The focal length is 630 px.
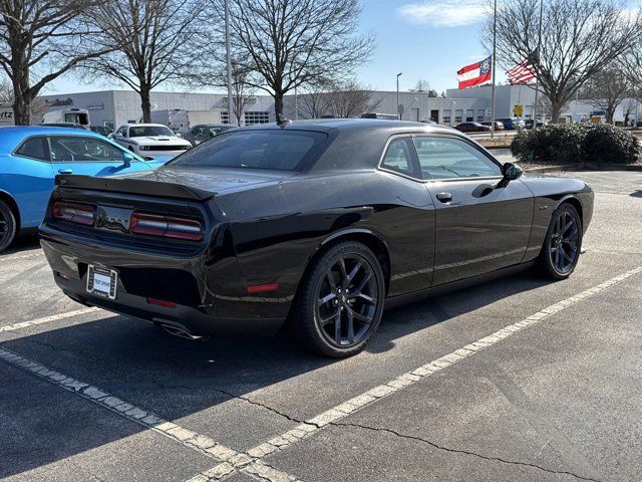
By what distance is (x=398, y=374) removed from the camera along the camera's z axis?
378 cm

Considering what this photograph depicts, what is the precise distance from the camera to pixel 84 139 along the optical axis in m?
8.34

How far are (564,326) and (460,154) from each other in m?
1.52

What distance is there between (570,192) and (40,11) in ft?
57.2

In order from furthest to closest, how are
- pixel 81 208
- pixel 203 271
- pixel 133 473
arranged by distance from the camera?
pixel 81 208 → pixel 203 271 → pixel 133 473

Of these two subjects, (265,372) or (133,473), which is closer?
(133,473)

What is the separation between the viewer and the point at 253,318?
351cm

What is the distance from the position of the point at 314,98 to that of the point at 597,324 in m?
43.2

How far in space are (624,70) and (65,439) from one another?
1779 inches

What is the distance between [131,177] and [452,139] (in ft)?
8.15

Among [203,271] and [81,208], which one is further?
[81,208]

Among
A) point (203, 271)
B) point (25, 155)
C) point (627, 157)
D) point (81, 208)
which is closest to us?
point (203, 271)

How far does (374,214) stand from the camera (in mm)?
4012

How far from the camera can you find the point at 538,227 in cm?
548

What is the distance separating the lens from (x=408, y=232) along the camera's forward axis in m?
4.23

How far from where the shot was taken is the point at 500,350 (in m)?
4.17

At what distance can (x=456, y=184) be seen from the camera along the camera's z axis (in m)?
4.71

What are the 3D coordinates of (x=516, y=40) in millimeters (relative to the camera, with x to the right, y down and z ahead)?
(9703, -9952, 31328)

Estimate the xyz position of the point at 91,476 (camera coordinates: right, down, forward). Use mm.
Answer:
(-970, 995, 2666)

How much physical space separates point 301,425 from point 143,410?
84 centimetres

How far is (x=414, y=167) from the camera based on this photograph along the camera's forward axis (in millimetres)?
4512

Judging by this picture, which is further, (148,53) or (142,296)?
(148,53)

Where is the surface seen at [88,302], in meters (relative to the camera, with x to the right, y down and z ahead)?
(-1.44, 0.38, 3.90)
